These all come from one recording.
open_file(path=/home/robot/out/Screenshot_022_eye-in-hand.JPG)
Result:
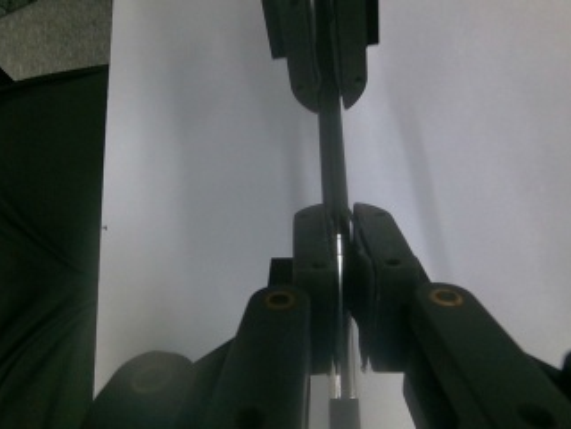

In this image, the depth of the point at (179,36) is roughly 20.7 centimetres.
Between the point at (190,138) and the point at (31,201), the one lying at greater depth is the point at (31,201).
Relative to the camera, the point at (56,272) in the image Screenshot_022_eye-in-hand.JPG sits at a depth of 29.5 centimetres.
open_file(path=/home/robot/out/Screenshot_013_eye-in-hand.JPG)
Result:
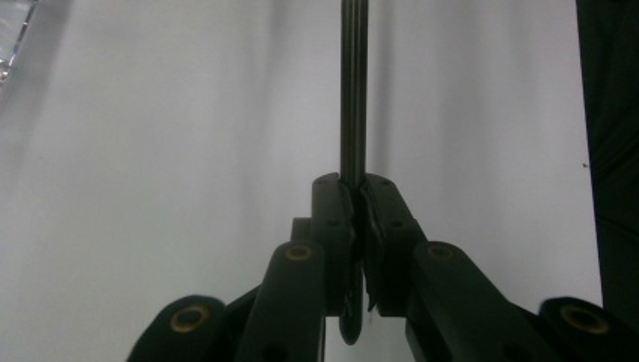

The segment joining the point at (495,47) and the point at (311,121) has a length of 10.8 centimetres.
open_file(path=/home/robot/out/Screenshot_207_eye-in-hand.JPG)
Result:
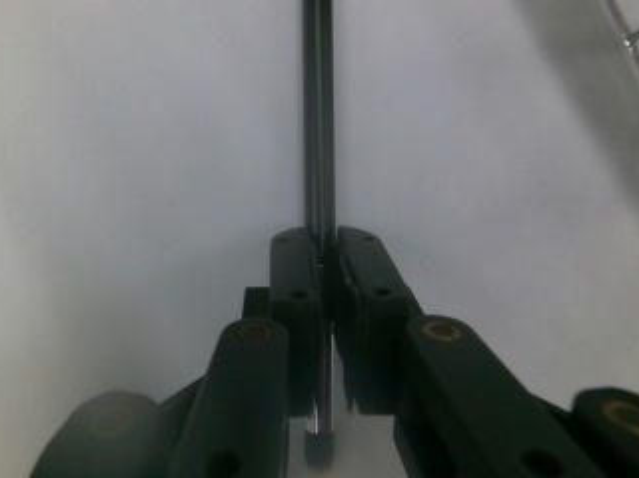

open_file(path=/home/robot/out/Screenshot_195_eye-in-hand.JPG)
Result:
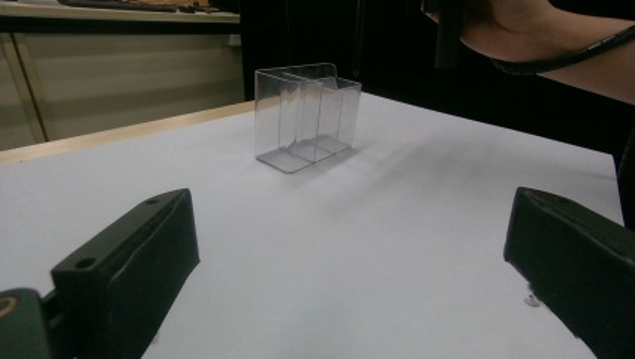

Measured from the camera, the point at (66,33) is 117.1 centimetres away.
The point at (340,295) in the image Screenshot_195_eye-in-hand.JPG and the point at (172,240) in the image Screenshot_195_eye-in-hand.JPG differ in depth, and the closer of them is the point at (172,240) in the image Screenshot_195_eye-in-hand.JPG.
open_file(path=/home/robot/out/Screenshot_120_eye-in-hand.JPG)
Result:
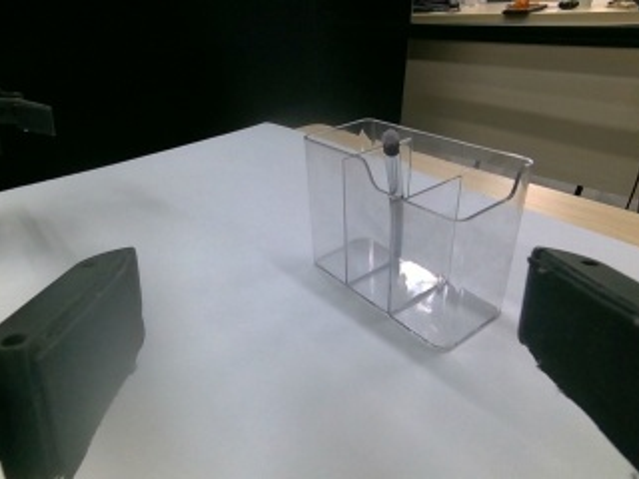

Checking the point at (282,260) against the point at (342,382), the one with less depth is the point at (342,382).
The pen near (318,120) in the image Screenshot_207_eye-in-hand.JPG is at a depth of 10.7 centimetres.
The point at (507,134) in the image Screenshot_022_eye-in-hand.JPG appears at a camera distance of 17.4 centimetres.
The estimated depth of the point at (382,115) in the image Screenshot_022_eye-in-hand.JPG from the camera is 18.4 centimetres.
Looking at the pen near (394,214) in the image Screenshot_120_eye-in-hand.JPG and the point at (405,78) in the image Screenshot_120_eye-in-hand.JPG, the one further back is the point at (405,78) in the image Screenshot_120_eye-in-hand.JPG.
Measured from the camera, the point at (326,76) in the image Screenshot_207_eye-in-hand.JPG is 10.8 centimetres away.
